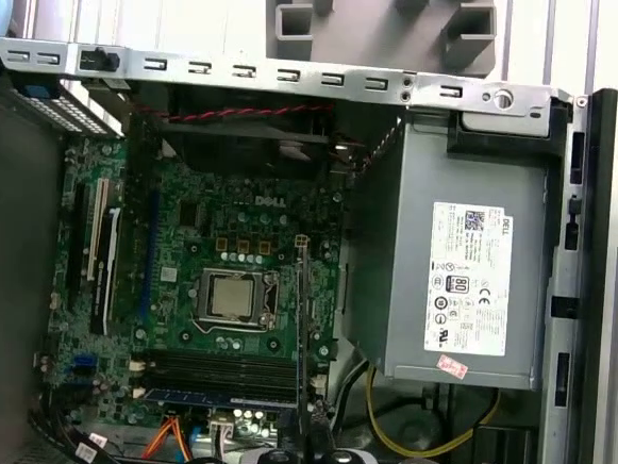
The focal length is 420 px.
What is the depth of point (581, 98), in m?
0.214
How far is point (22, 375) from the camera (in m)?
0.334
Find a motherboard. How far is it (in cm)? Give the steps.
Pixel: (174, 297)
Edges: (55, 262), (338, 294)
Size in the image = √((338 - 55)² + (294 - 262)²) = 285 px
Real size ≈ 24.6 cm
Distance = focal length · real size / size in the image = 420 · 24.6 / 285 = 36.3 cm
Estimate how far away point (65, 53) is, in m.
0.209
